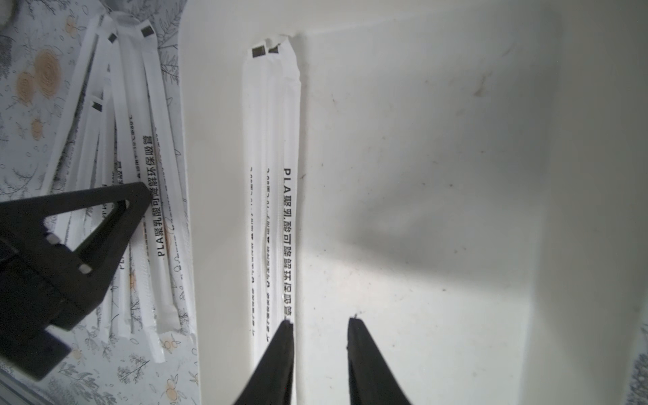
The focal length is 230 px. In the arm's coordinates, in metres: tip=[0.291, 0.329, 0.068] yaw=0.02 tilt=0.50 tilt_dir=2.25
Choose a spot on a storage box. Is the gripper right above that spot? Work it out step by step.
Storage box: pixel (438, 175)
Spot straight below the gripper: (346, 284)
Offset right in the picture ≈ 0.048 m
Offset up in the picture ≈ 0.062 m
Picture right, in the arm's axes = (cos(yaw), sin(yaw)) = (cos(0.02), sin(0.02)) = (1.000, 0.020)
Picture up, in the arm's axes = (-sin(yaw), cos(yaw)) = (-0.020, 1.000)
Move = offset right * picture right + offset up * picture up = 0.048 * (1.000, 0.020) + 0.062 * (-0.020, 1.000) = (0.047, 0.063) m
New position = tip + move = (0.291, 0.329) + (0.047, 0.063) = (0.338, 0.392) m
Length of the move = sqrt(0.047^2 + 0.063^2) = 0.079 m
Lined up (within 0.02 m)? 0.079 >= 0.02, so no
